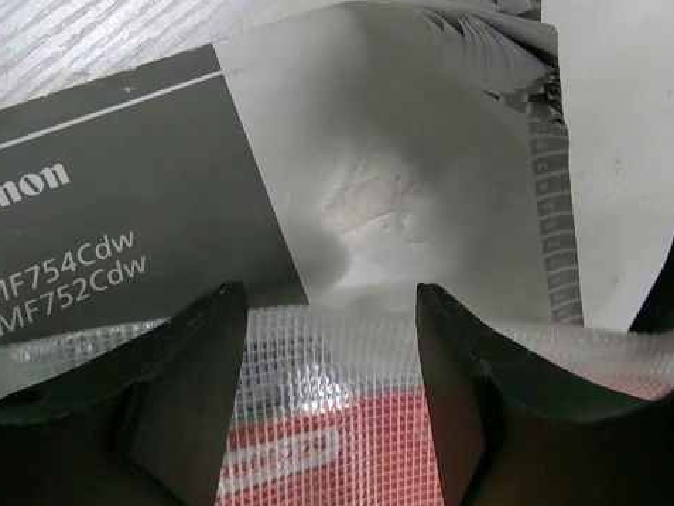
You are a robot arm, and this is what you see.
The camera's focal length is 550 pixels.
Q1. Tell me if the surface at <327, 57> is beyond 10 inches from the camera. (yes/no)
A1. No

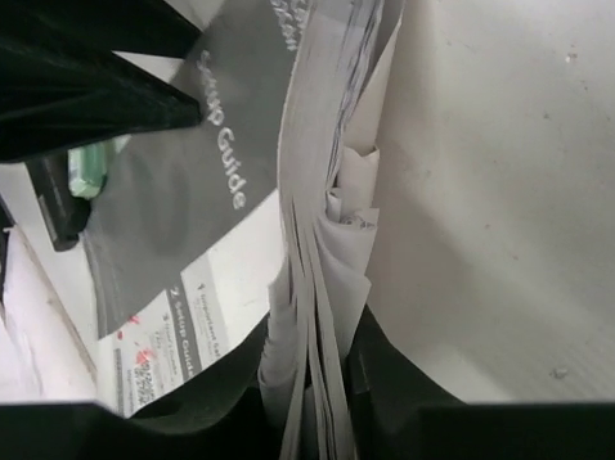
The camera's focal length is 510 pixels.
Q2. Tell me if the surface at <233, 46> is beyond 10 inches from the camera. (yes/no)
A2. No

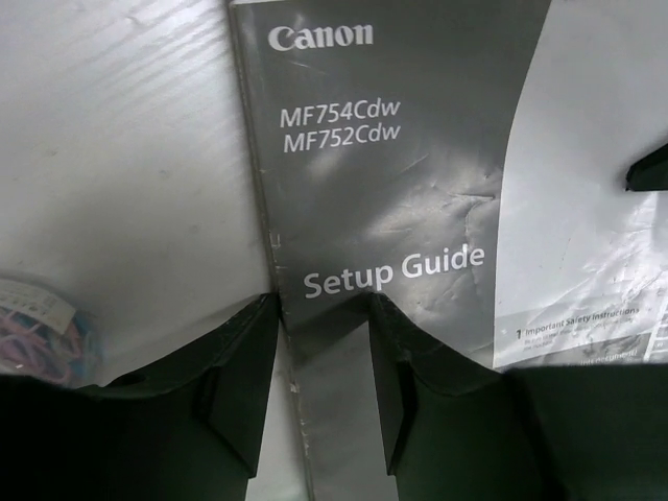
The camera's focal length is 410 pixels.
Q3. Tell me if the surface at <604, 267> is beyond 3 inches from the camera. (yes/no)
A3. Yes

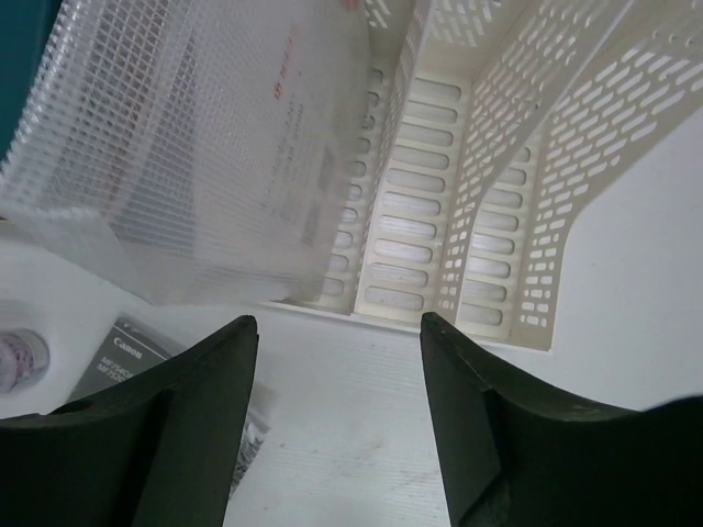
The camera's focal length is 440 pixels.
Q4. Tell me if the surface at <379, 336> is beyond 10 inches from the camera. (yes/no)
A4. Yes

